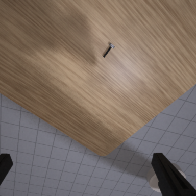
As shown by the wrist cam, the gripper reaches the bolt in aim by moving up.
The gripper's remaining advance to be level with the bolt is 15.4 centimetres.
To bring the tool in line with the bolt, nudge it right.
